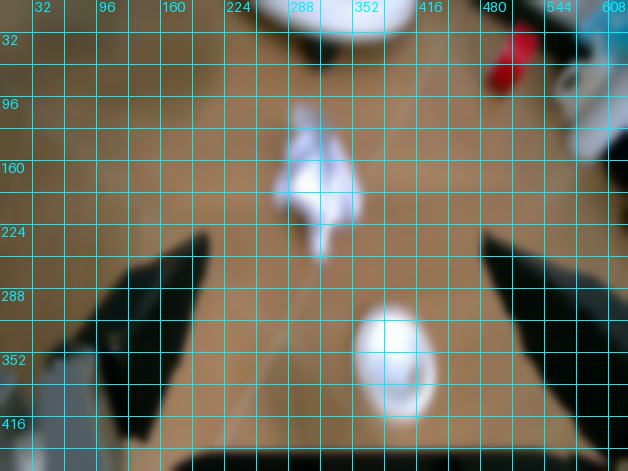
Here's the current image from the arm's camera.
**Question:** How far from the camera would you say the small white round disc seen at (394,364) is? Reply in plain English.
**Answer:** Close to 0.37m.

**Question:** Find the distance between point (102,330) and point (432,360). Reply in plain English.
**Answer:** approx 0.38m

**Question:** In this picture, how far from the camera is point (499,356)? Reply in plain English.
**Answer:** It's 0.41m away.

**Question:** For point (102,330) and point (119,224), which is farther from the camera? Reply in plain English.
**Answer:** It would be point (119,224).

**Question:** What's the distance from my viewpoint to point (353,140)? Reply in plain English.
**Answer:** Somewhere near 0.52m.

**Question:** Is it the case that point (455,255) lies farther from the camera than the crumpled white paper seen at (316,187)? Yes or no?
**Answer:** Yes.

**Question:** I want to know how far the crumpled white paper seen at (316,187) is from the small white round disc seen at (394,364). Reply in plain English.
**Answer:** Roughly 0.18m in a straight line.

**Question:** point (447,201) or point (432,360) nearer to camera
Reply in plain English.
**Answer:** Should be point (432,360).

